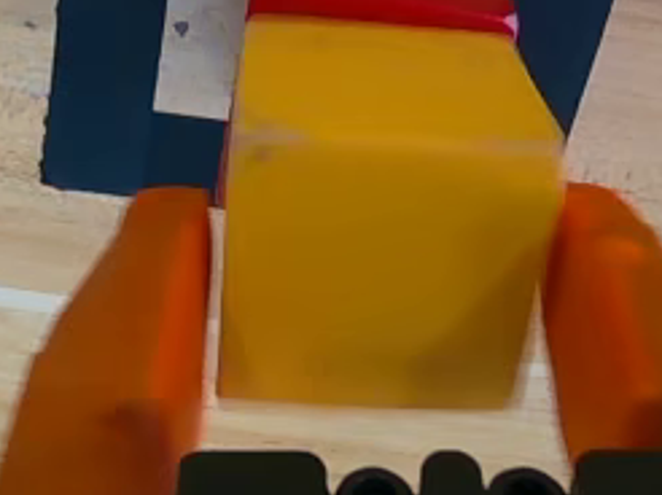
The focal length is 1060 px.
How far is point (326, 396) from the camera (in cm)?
13.3
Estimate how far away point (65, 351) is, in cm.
10.9
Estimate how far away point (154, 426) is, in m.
0.100
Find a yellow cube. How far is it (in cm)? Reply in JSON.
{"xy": [394, 186], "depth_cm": 12.0}
